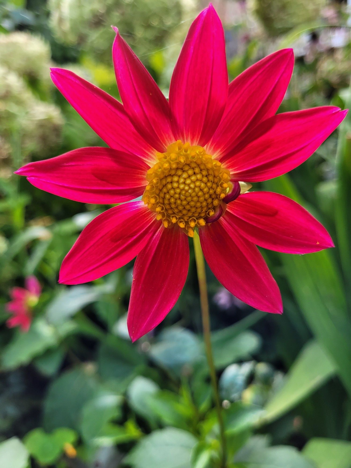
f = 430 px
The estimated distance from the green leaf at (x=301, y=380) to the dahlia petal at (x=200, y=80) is one hundred eighty millimetres.
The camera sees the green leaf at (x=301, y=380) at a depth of two hundred thirty-two millimetres.
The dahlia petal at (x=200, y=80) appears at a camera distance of one hundred twelve millimetres.
